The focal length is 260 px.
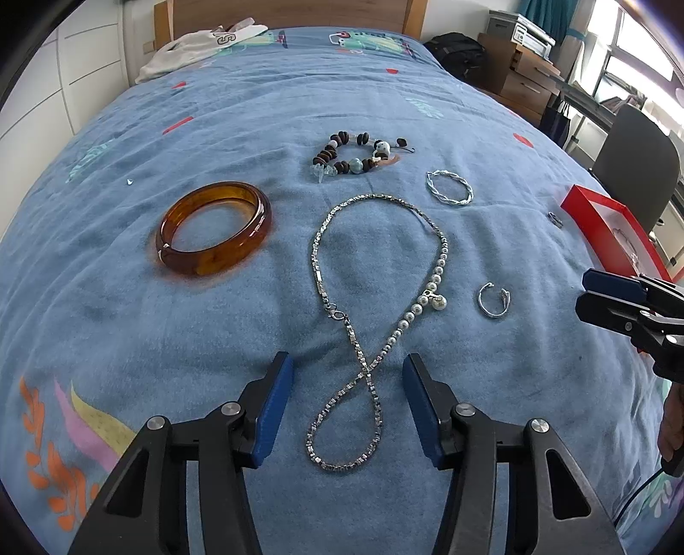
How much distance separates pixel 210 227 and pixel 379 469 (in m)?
0.16

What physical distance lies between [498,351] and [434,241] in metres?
0.07

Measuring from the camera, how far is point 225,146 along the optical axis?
19.3 centimetres

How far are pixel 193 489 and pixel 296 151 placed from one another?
0.23 metres

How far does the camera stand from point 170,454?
0.174 feet

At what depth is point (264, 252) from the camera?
0.449 ft

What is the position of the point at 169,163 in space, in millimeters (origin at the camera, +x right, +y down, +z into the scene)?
(-161, -116, 178)

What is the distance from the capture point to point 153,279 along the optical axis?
0.12m

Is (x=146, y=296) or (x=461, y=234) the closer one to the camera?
(x=146, y=296)

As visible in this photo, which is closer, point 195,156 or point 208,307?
point 208,307

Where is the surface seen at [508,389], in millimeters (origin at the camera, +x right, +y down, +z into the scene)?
(84, 52, 111)

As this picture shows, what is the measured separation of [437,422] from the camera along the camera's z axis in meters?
0.07

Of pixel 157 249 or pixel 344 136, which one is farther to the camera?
pixel 344 136

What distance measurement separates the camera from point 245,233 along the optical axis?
131 millimetres

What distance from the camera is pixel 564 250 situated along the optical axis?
171 mm

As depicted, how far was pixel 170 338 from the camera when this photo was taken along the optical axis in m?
0.11

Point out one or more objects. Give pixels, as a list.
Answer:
- silver-and-pearl necklace (319,273)
- bed (128,128)

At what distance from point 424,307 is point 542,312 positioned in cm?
8.6
